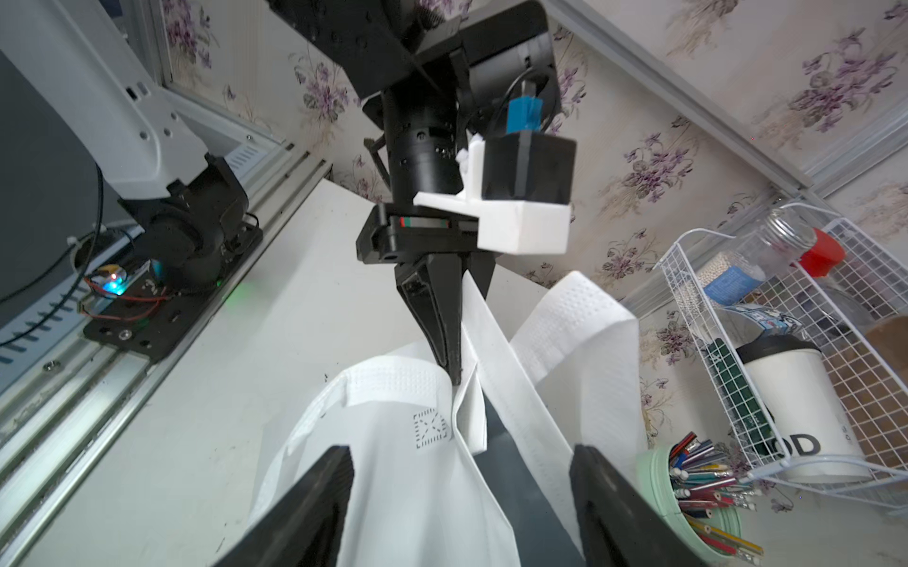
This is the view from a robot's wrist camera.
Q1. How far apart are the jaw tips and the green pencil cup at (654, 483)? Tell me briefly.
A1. The distance separating the green pencil cup at (654, 483) from the fingertips is 36.9 cm.

